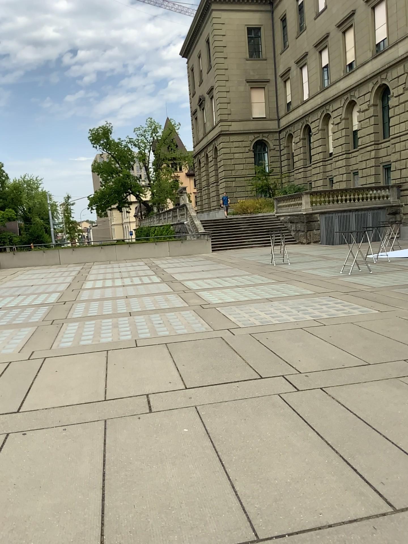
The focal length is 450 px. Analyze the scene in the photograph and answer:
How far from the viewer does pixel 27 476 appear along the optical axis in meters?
2.86

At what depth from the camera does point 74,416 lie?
3.73 meters

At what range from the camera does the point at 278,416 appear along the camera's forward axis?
11.5 ft

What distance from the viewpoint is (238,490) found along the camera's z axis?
257 cm

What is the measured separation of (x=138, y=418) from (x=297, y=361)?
6.29 ft

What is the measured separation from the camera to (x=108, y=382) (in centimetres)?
444

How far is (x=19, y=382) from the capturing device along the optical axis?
15.0ft

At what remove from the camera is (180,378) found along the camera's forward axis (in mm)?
4449

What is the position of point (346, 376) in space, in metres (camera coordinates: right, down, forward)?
(1.34, 1.00, 4.28)

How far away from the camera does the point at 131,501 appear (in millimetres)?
2529

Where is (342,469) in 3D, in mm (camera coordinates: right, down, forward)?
(824, 1196, 2715)

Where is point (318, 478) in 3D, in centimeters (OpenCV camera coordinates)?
(66, 121, 264)

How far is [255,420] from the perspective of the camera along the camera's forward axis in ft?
11.3

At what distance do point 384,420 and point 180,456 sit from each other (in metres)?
1.53
